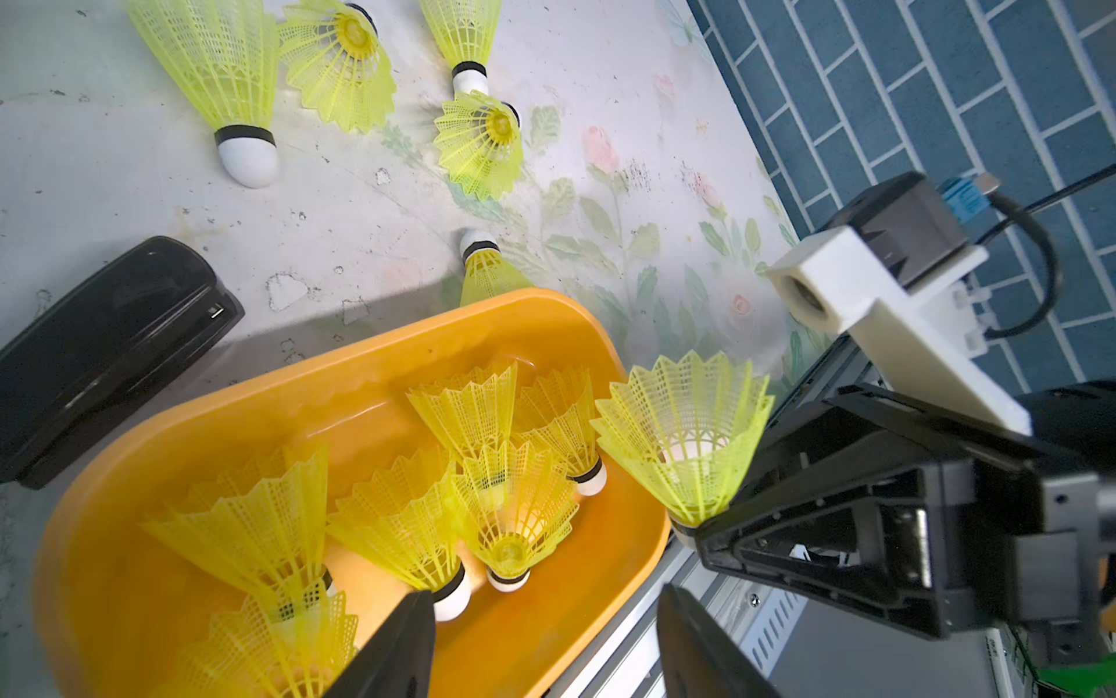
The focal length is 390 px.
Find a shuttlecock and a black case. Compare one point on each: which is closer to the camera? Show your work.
Shuttlecock: pixel (211, 39), depth: about 19.0 cm
Black case: pixel (145, 316), depth: about 15.4 cm
Comparison: 15.4 < 19.0
Closer: black case
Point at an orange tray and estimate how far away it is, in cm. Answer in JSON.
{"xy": [125, 602], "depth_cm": 13.9}
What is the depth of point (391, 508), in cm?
20.6
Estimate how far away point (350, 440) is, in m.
0.214
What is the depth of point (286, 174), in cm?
23.3
